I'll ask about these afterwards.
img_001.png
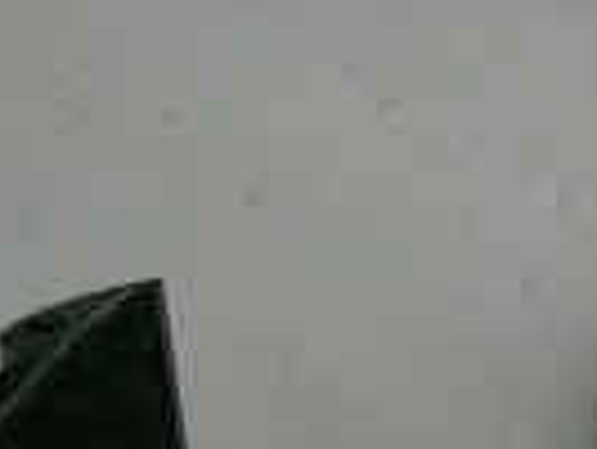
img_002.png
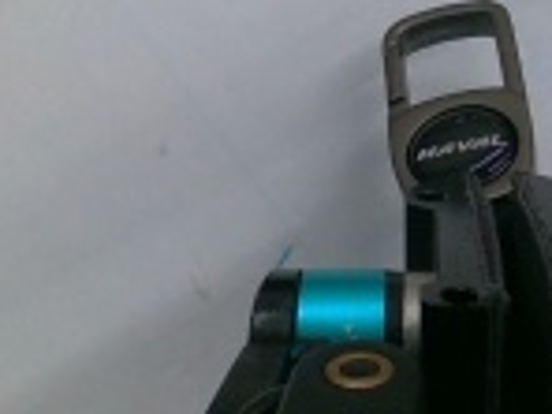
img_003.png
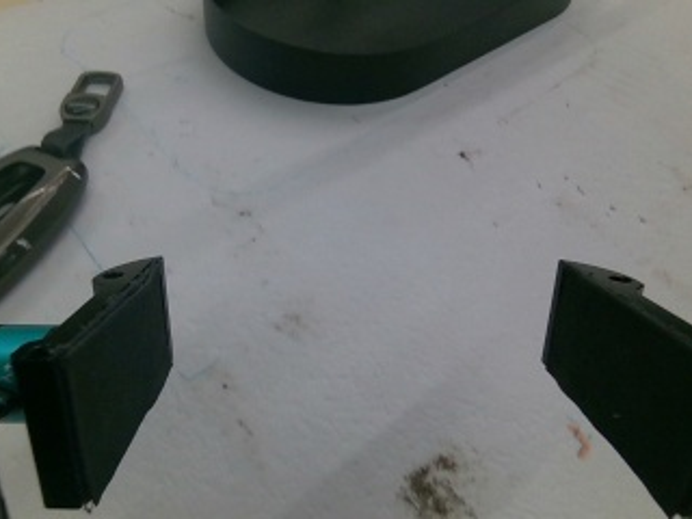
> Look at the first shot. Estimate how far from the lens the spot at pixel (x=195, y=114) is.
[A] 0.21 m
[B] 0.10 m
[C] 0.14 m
A
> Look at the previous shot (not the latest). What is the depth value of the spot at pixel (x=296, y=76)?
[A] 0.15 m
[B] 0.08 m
A
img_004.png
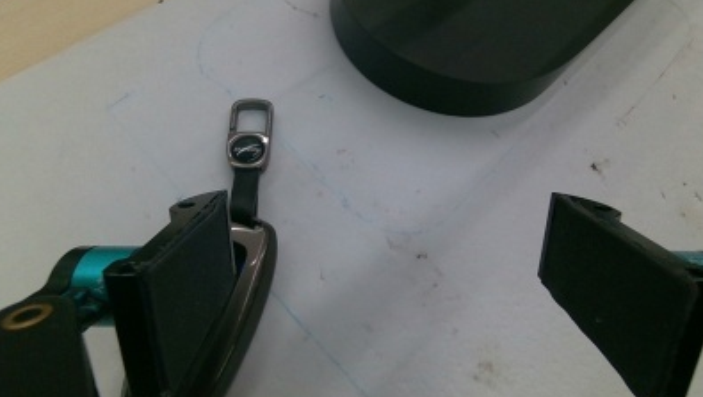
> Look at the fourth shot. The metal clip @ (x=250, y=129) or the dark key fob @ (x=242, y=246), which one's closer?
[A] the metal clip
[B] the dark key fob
B
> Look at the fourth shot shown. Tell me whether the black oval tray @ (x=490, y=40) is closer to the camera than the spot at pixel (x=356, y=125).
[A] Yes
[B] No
B
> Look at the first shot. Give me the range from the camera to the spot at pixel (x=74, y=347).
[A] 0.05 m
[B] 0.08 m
B
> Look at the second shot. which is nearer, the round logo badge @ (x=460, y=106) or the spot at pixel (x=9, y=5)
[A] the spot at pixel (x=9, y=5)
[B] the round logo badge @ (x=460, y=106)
B
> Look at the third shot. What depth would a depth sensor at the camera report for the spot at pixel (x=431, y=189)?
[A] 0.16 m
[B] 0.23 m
B
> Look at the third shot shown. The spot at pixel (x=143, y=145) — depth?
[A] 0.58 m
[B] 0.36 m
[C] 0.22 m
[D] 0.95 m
C
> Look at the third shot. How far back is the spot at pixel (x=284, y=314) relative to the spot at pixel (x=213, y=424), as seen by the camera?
0.03 m
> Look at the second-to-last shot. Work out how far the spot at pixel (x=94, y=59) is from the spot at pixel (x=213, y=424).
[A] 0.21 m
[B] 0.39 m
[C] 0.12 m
A
